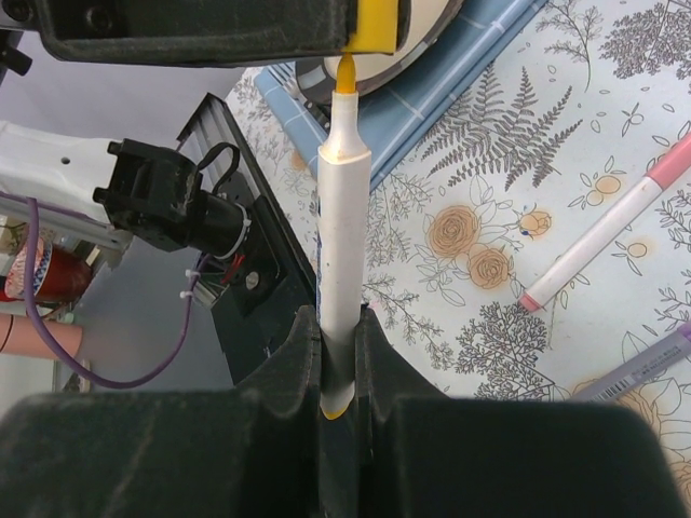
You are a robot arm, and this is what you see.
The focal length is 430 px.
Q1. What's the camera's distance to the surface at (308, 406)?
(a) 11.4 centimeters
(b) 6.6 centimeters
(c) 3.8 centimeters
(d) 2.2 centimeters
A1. b

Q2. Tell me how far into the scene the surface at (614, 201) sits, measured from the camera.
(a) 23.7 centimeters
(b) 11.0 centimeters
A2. a

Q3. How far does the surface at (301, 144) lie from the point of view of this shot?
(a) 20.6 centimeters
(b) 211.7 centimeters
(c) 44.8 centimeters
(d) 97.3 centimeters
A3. c

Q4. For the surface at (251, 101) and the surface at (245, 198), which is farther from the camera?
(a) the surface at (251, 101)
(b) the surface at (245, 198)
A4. a

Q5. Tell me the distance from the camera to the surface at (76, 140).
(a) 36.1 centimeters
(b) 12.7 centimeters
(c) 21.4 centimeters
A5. a

